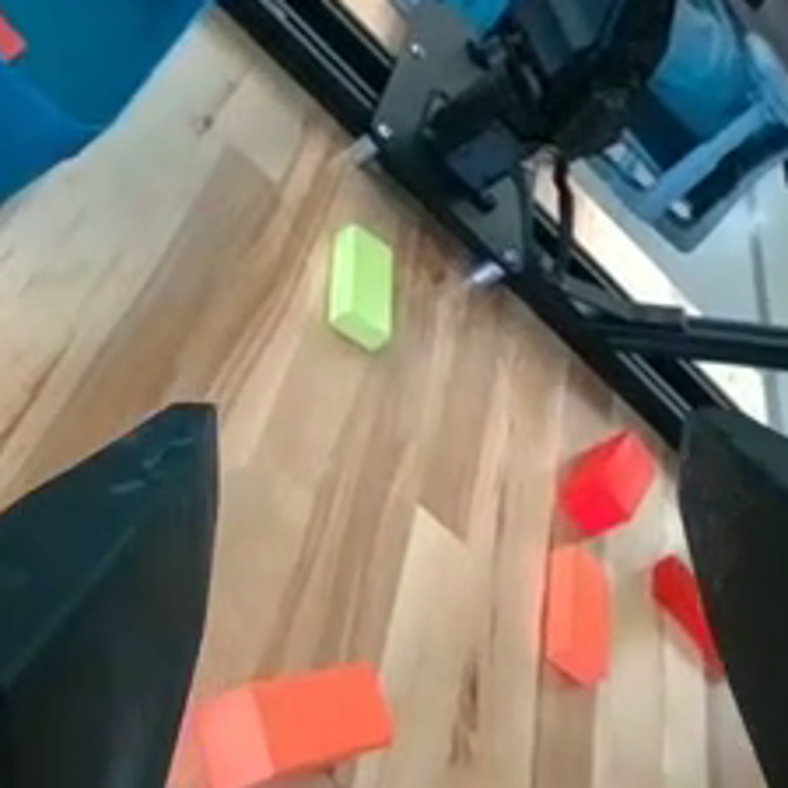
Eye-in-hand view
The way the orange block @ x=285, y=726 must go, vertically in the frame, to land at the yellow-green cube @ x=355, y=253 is up.
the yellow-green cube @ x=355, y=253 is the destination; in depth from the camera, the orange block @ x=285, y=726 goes farther
